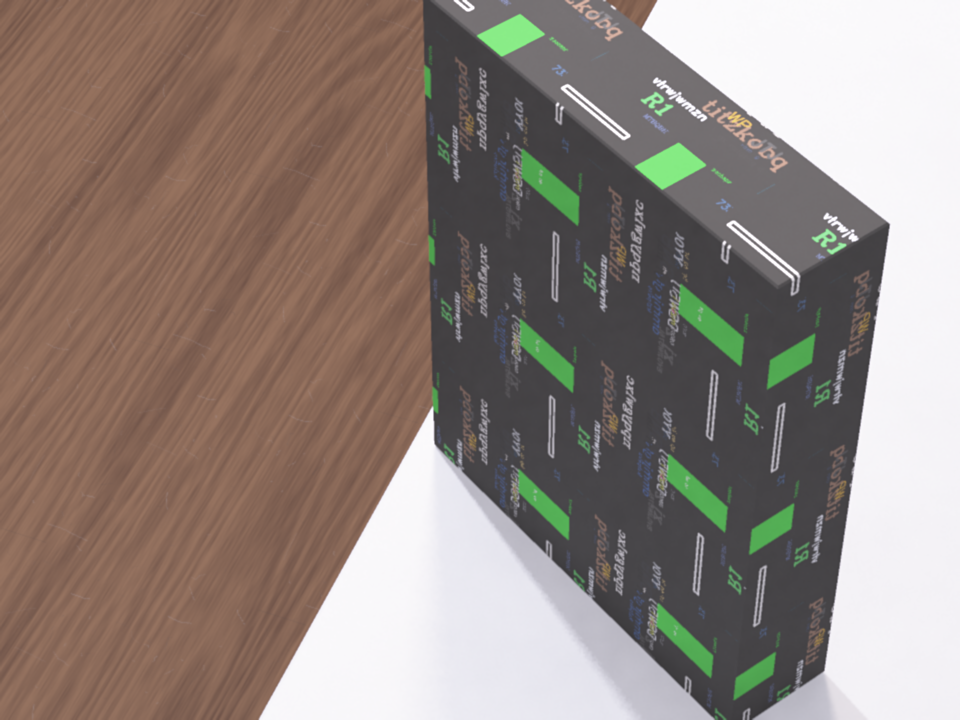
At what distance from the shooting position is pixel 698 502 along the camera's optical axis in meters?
1.052

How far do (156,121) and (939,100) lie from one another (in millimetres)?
1465

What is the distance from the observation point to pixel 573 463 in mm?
1127

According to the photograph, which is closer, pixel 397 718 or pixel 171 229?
pixel 397 718

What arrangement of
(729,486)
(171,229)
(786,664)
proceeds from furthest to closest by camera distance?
(171,229) → (786,664) → (729,486)

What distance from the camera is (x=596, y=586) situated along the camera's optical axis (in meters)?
1.164

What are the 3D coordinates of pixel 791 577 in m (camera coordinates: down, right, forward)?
(0.087, 0.125, 1.073)

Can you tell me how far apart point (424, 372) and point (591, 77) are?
150.0 cm

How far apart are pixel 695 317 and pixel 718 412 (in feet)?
0.135

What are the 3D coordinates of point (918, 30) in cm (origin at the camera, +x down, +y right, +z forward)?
(-17.7, 23.6, 144.2)

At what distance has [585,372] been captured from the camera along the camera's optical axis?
1.080 meters

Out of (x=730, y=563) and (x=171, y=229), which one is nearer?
(x=730, y=563)

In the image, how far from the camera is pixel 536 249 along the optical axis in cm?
106.6

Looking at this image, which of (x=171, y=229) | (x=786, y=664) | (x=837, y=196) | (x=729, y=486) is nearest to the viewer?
(x=837, y=196)

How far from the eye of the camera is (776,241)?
37.32 inches

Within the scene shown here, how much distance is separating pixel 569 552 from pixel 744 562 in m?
0.142

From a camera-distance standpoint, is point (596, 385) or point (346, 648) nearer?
point (596, 385)

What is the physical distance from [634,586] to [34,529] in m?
1.323

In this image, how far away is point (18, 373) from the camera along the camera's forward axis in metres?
2.503

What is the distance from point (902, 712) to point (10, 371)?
1.511 m

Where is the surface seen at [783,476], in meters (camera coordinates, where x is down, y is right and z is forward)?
(0.044, 0.115, 1.017)

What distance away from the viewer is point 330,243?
2.622m

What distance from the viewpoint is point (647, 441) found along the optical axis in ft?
3.489
